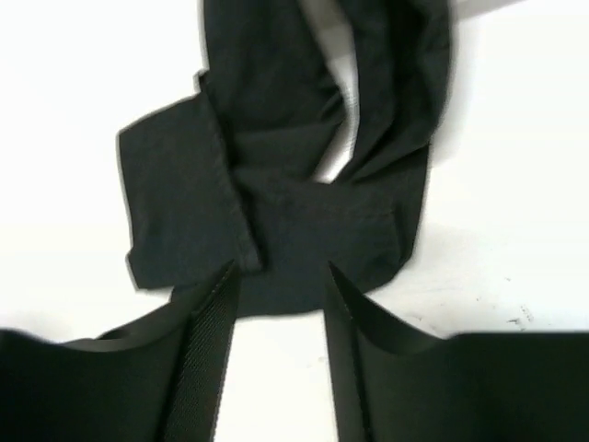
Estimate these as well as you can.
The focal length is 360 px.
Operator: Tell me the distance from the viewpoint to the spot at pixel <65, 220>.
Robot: It's 17.5 inches away.
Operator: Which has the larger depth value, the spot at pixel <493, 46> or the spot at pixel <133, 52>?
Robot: The spot at pixel <133, 52>, by depth.
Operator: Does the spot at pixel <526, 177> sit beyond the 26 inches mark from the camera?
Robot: Nope
